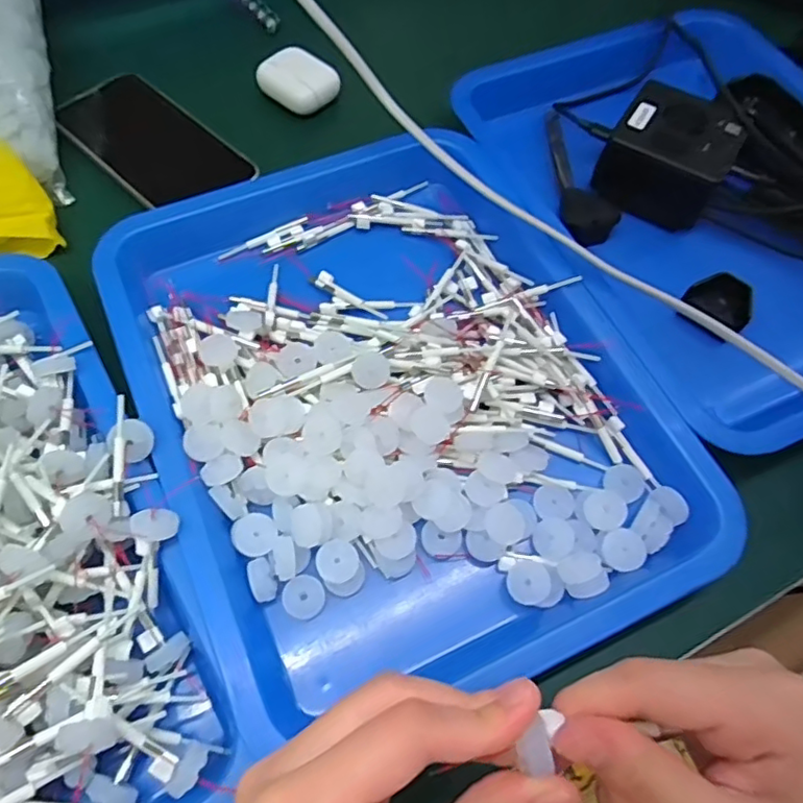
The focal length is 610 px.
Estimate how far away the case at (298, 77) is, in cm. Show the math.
Opposite edges: (266, 58), (331, 103)
Physical span ≈ 6.0 cm
Apparent span = √((331 - 266)² + (103 - 58)²) = 79 px
Depth = focal length × physical span / apparent span = 610 × 6.0 / 79 = 46.3 cm
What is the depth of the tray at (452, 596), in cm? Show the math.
Opposite edges: (369, 143), (531, 677)
Physical span ≈ 31.7 cm
Apparent span = √((531 - 369)² + (677 - 143)²) = 558 px
Depth = focal length × physical span / apparent span = 610 × 31.7 / 558 = 34.7 cm
